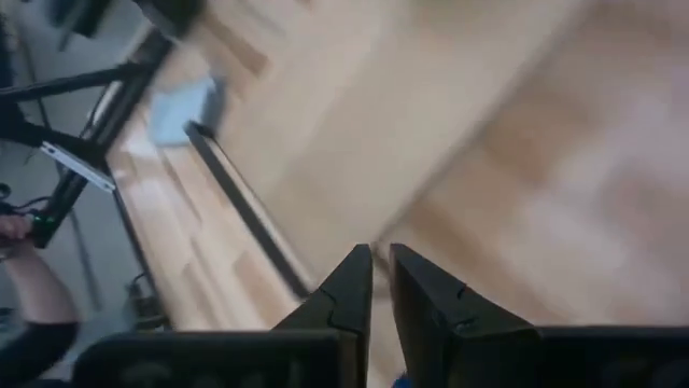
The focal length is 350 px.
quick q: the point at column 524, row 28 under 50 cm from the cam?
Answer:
yep
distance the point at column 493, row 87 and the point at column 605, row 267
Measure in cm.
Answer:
About 18.9 cm.
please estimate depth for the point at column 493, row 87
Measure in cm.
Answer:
Roughly 21.3 cm from the viewpoint.
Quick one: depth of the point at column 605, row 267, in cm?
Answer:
About 28.3 cm.
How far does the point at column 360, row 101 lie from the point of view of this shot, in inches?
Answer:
10.3 in, roughly.
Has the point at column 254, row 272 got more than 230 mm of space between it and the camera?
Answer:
yep
